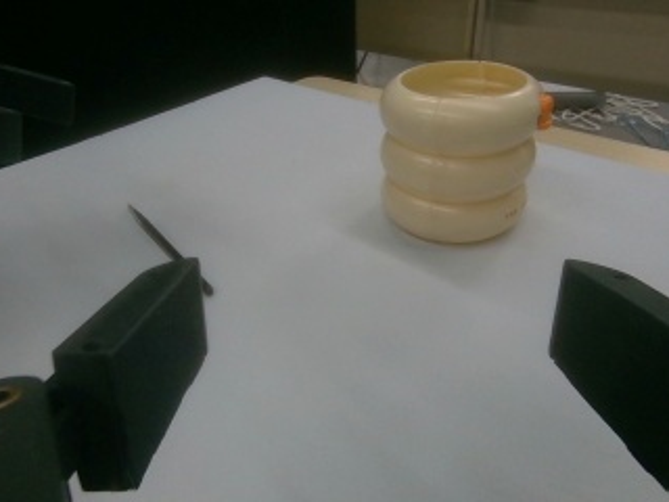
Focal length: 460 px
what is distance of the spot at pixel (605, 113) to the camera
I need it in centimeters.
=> The spot at pixel (605, 113) sits about 176.3 centimeters away.
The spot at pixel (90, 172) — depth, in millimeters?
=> 430 millimeters or so.
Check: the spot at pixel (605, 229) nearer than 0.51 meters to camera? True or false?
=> True.
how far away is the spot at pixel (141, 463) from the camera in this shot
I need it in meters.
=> 0.071 meters, roughly.
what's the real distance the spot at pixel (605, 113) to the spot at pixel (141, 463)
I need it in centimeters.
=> The distance is about 209.2 centimeters.
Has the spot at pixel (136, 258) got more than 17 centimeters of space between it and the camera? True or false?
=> True.
